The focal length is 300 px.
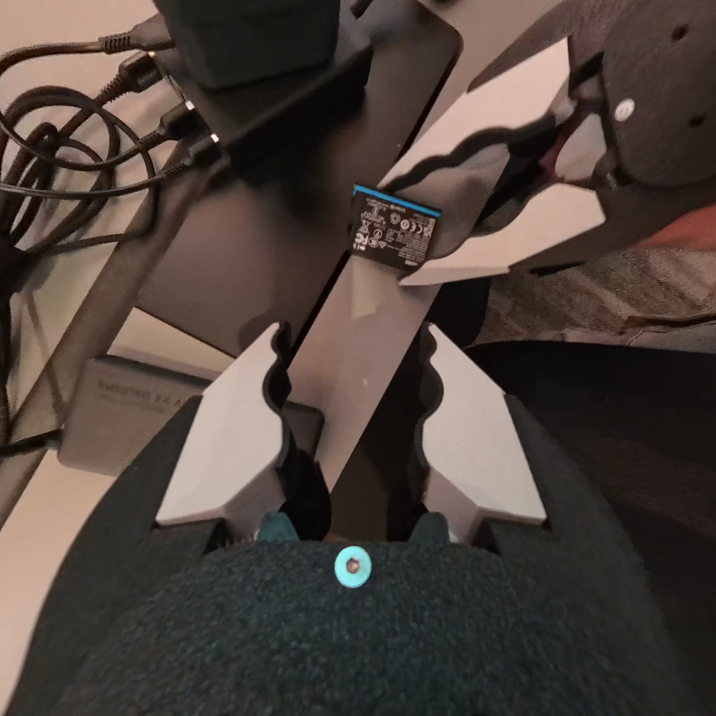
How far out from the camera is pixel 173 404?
161 millimetres

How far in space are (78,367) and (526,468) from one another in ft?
0.742

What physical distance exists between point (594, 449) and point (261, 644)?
0.753 feet

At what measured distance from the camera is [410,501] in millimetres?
218

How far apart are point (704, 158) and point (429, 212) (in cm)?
11.3

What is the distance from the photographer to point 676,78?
0.108m

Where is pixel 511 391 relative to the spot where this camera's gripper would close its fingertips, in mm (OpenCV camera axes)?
(138, 44, 117)

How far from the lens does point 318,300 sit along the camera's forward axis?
192 millimetres

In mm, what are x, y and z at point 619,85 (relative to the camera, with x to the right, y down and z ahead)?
(100, -105, 115)

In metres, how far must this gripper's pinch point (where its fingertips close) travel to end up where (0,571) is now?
0.244

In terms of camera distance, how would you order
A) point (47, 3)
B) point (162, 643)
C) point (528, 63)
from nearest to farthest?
point (162, 643)
point (528, 63)
point (47, 3)

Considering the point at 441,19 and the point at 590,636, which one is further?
the point at 441,19

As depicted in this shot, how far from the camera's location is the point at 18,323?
0.168m

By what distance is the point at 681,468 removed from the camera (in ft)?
0.528

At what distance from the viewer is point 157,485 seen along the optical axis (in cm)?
6.6

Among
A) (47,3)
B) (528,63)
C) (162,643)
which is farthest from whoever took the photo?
(47,3)

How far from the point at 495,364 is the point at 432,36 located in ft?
0.861

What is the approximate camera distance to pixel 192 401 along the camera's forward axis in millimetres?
90

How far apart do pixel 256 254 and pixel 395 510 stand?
0.204m

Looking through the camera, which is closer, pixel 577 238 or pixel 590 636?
pixel 590 636

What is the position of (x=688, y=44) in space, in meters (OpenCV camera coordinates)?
(0.115, -0.109, 0.104)

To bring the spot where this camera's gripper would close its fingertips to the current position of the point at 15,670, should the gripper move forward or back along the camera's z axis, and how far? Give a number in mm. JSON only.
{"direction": "forward", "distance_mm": 20}

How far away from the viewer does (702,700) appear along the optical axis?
13.0 centimetres

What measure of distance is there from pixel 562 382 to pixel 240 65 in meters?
0.278

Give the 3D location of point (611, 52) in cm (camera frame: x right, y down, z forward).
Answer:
(9.6, -11.7, 11.4)

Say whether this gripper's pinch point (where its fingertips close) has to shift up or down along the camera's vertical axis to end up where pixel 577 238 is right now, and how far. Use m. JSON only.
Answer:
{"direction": "up", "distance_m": 0.039}

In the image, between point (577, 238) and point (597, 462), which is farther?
point (597, 462)
